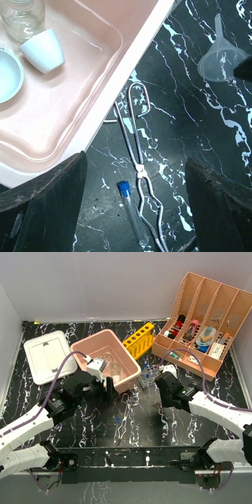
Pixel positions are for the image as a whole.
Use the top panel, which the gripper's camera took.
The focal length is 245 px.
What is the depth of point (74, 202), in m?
0.124
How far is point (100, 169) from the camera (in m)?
0.308
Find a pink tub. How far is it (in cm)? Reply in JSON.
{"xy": [89, 121], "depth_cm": 16.7}
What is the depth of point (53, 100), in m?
0.296
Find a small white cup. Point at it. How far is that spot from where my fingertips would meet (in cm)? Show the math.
Where the fingertips would meet: at (134, 160), depth ≈ 14.9 cm
Small white cup: at (42, 50), depth ≈ 26.6 cm
Ahead = object depth - fingertip depth = 26.6 - 14.9 = 11.7 cm
Right of the fingertips ≈ -10.2 cm
Down from the fingertips ≈ -10.6 cm
Total distance = √(ahead² + right² + down²) = √(11.7² + (-10.2)² + (-10.6)²) = 18.8 cm
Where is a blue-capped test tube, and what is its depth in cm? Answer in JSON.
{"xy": [133, 212], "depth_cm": 30.9}
